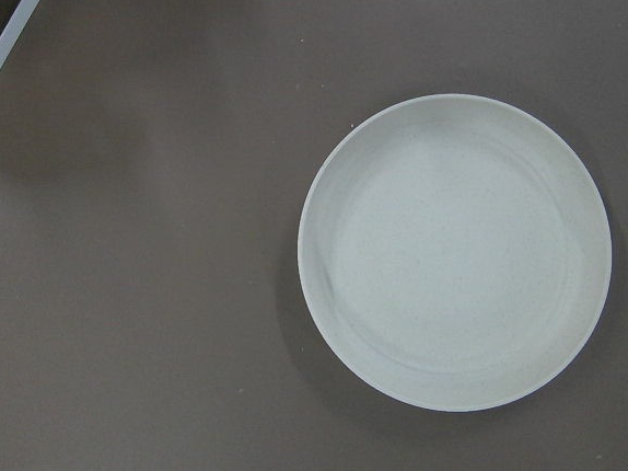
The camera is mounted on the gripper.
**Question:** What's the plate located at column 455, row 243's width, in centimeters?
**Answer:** roughly 20.7 centimeters

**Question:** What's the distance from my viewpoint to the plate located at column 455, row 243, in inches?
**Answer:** roughly 13.7 inches

